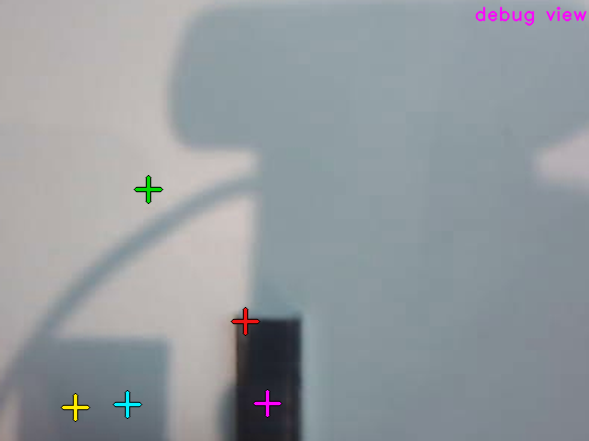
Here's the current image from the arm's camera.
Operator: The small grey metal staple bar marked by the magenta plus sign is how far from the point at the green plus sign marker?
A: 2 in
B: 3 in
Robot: A
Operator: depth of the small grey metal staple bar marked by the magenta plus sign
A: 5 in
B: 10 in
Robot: A
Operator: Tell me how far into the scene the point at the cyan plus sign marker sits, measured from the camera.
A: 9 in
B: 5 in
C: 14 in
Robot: B
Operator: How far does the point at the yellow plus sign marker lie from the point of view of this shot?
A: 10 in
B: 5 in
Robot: B
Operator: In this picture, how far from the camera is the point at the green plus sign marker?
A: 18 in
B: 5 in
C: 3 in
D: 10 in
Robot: B
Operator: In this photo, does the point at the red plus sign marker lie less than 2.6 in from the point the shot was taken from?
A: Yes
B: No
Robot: B
